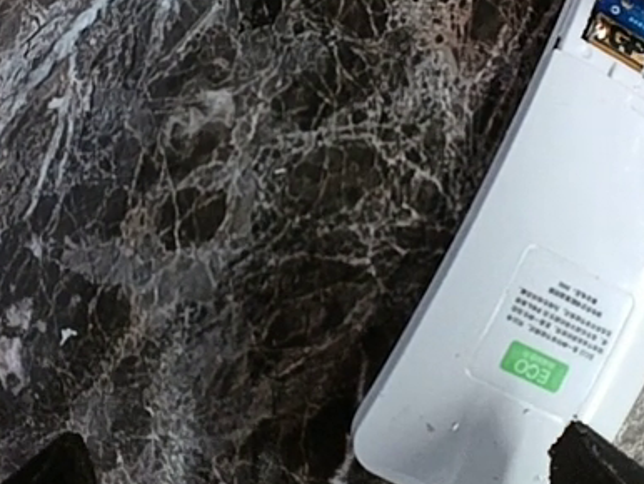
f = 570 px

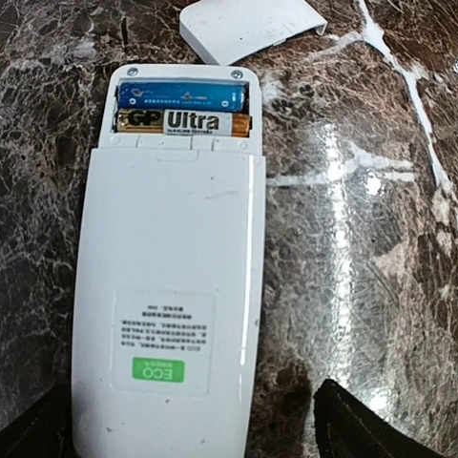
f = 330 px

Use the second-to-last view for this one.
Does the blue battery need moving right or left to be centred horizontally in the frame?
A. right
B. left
B
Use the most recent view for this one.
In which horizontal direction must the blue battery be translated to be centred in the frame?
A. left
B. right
B
